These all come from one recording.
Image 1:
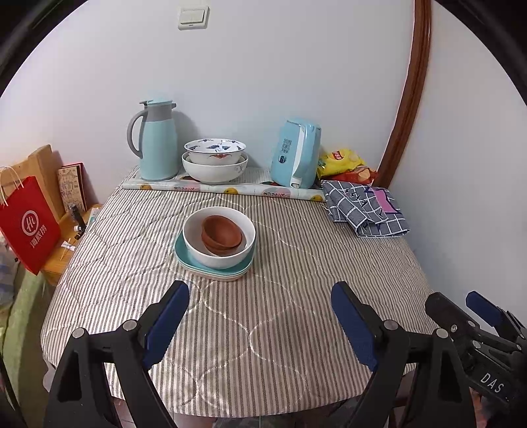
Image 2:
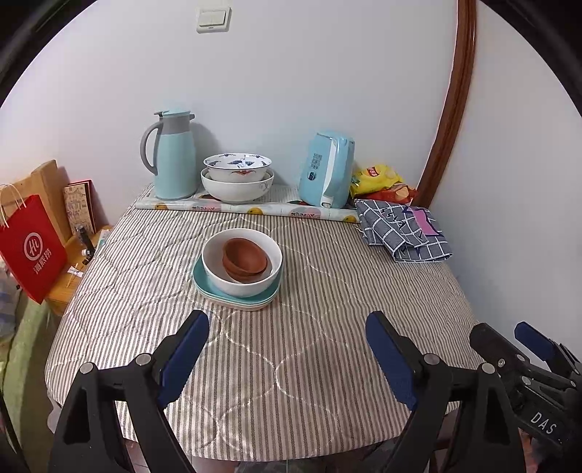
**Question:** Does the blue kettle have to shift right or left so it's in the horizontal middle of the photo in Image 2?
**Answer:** right

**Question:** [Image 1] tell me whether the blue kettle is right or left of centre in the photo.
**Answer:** left

